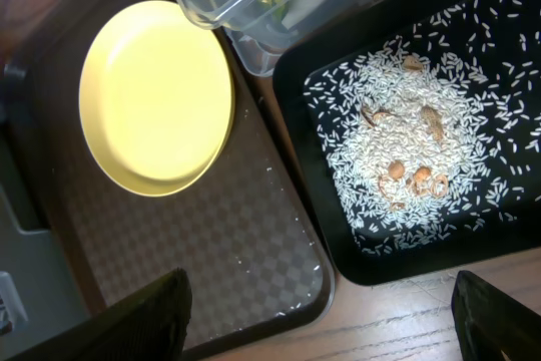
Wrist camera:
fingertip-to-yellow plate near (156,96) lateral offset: Left: 166 mm
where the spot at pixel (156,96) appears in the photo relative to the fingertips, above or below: Above
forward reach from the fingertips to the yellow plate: 263 mm
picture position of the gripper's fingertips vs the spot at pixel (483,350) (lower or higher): Higher
